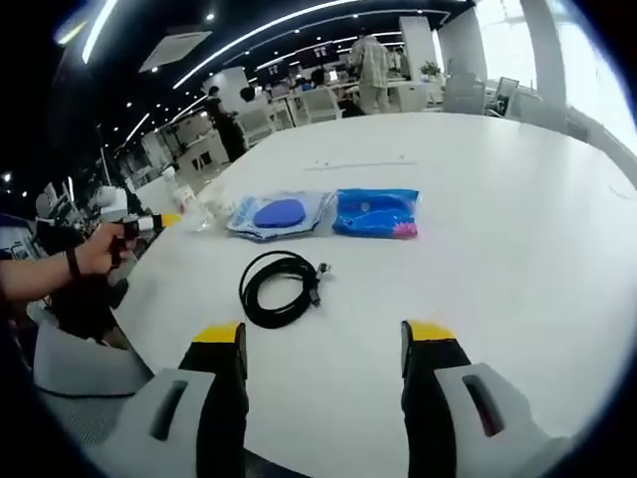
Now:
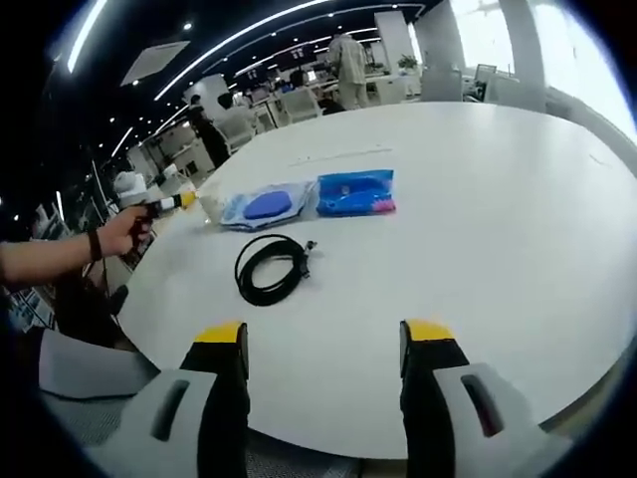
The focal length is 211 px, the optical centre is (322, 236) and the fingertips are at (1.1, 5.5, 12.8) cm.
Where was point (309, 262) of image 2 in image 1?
[321, 287]
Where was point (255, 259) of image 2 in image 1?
[262, 275]
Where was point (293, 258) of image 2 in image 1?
[303, 280]
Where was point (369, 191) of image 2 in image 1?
[391, 211]
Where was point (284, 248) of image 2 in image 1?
[294, 266]
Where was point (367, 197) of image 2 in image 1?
[388, 218]
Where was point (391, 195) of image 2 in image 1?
[414, 219]
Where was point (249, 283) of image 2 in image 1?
[254, 302]
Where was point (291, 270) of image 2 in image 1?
[300, 294]
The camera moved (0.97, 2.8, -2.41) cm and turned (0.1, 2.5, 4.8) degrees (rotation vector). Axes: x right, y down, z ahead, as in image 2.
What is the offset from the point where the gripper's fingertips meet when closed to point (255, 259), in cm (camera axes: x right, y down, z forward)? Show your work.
Match in image 1: (262, 275)
Lens distortion: small
Corrected for the turn = (262, 275) rotated by (-0.1, -2.5, -4.8) degrees = (255, 281)
Parallax in y = 281 − 259 = 22 px
Pixels from centre = 281 − 236 = 45 px
Depth = (focal length × move down − pixels from centre × move ahead) ÷ parallax = (211 × 2.8 − 45 × (-2.41)) ÷ 22 = (590.8 − (-108.45)) ÷ 22 = 699.25 ÷ 22 = 31.8 cm
Right of the camera ≈ -10.5 cm
Down from the camera ≈ 3.7 cm
From the fingertips = (right, down, depth) − fingertips = (-10.5, 3.7, 31.8) − (1.1, 5.5, 12.8) = (-11.6, -1.8, 19.0) cm
Between the fingers? no
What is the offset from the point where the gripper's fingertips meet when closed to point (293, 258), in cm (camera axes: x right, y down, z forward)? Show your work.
Match in image 1: (303, 280)
Lens distortion: small
Corrected for the turn = (303, 280) rotated by (-0.1, -2.5, -4.8) degrees = (297, 282)
Parallax in y = 282 − 258 = 24 px
Pixels from centre = 282 − 236 = 46 px
Depth = (focal length × move down − pixels from centre × move ahead) ÷ parallax = (211 × 2.8 − 46 × (-2.41)) ÷ 24 = (590.8 − (-110.86)) ÷ 24 = 701.66 ÷ 24 = 29.2 cm
Right of the camera = (x − centre x) × depth ÷ focal length = (293 − 322) × 29.2 ÷ 211 = -4.0 cm
Down from the camera = (y − centre y) × depth ÷ focal length = (258 − 236) × 29.2 ÷ 211 = 3.0 cm
From the fingertips = (right, down, depth) − fingertips = (-4.0, 3.0, 29.2) − (1.1, 5.5, 12.8) = (-5.1, -2.5, 16.4) cm
Between the fingers? no
